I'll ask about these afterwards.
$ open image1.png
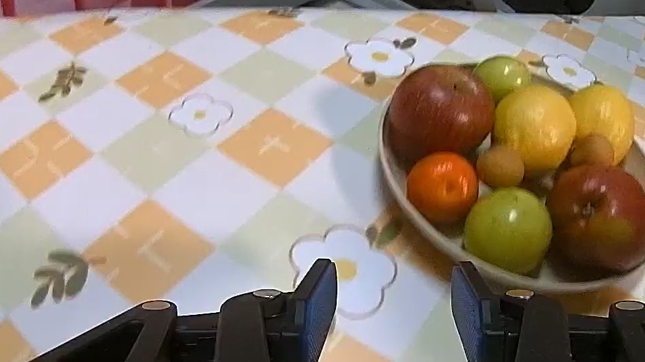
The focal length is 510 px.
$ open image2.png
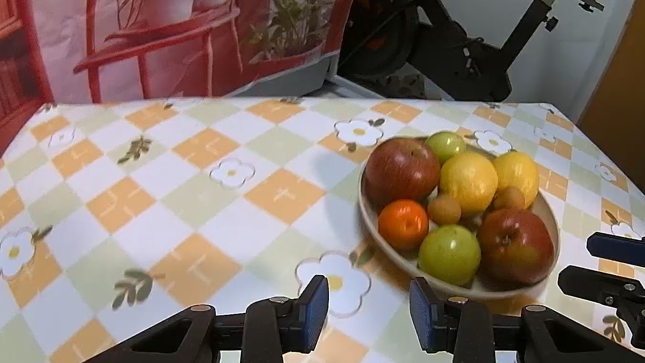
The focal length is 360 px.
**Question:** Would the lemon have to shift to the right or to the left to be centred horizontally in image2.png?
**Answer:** left

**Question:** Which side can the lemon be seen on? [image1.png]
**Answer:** right

